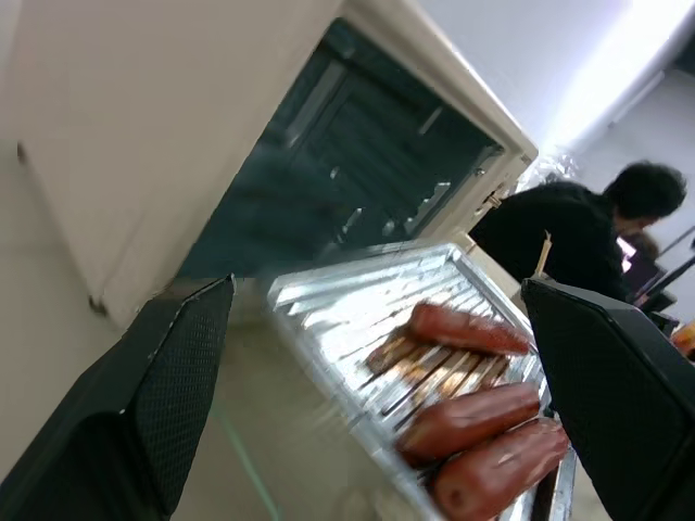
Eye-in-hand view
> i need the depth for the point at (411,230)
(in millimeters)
About 433 millimeters from the camera.
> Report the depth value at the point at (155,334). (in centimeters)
6.7 centimeters or so.
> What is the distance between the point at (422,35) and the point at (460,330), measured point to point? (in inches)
7.5 inches
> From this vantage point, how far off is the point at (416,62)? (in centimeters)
Looks like 20.5 centimeters.
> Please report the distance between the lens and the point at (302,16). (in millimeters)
It's roughly 138 millimeters from the lens.
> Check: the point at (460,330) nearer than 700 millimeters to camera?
Yes.
